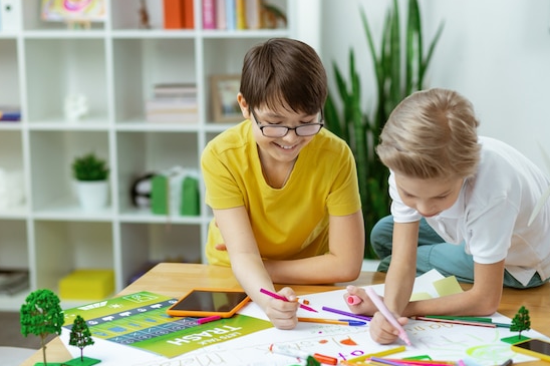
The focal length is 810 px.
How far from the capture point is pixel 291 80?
1.76m

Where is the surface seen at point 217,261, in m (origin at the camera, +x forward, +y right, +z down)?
(2.14, -0.15, 0.21)

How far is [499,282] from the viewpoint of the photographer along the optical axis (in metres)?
1.68

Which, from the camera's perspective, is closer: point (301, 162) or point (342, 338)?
point (342, 338)

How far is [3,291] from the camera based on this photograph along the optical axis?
385cm

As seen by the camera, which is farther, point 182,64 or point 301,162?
point 182,64

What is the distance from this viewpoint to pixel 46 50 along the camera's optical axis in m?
3.77

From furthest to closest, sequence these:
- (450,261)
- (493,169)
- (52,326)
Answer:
(450,261) > (493,169) > (52,326)

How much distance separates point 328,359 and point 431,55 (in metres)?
2.33

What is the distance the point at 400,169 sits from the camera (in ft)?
5.06

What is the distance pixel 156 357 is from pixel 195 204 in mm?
2215

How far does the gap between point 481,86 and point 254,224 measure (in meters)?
1.95

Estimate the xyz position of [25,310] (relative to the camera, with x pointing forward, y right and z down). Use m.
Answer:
(1.36, -0.42, 0.22)

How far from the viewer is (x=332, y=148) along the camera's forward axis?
6.46 feet

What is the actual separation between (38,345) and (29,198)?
78cm

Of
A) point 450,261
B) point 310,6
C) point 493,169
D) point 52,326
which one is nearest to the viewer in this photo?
point 52,326

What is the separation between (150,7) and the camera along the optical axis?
12.5 feet

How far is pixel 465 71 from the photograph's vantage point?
3600 mm

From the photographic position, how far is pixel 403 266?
1748 millimetres

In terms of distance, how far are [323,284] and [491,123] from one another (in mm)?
1976

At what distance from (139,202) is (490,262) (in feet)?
7.68

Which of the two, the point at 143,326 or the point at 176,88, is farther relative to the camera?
the point at 176,88

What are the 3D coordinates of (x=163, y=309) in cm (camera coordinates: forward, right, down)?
(169, -23, 26)
